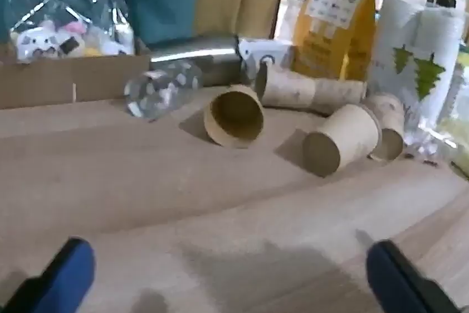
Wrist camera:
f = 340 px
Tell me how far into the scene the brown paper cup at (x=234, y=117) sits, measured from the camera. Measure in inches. About 17 inches
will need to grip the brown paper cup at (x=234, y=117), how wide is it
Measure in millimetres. About 74 millimetres
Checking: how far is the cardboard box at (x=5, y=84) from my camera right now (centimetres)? About 38 centimetres
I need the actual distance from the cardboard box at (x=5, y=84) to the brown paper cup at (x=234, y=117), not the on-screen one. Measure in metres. About 0.31 metres
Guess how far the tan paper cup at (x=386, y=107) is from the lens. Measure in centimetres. About 43 centimetres
